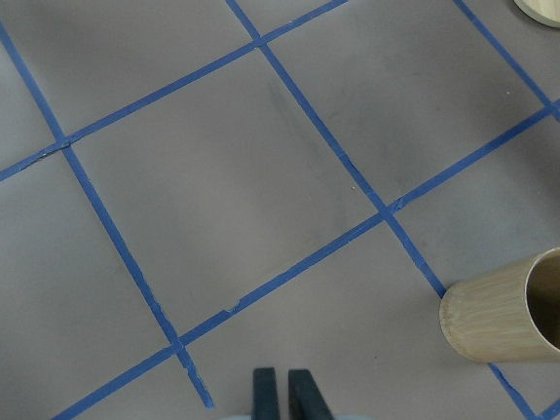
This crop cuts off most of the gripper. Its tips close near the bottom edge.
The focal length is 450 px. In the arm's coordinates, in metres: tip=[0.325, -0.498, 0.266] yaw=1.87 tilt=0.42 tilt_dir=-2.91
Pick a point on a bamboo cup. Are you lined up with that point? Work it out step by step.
Bamboo cup: at (500, 316)
Going straight down, the gripper lands at: (257, 391)
Offset right in the image ≈ 0.182 m
Offset up in the image ≈ 0.052 m
Image right, in the arm's axes = (cos(yaw), sin(yaw)) = (cos(1.87), sin(1.87)) = (-0.295, 0.956)
Image up, in the arm's axes = (-sin(yaw), cos(yaw)) = (-0.956, -0.295)
Move = offset right · image right + offset up · image up = 0.182 · (-0.295, 0.956) + 0.052 · (-0.956, -0.295) = (-0.103, 0.159) m
New position = tip + move = (0.325, -0.498) + (-0.103, 0.159) = (0.222, -0.339) m
Length of the move = √((-0.103)² + 0.159²) = 0.189 m
Lined up (within 0.02 m)? 0.189 ≥ 0.02, so no
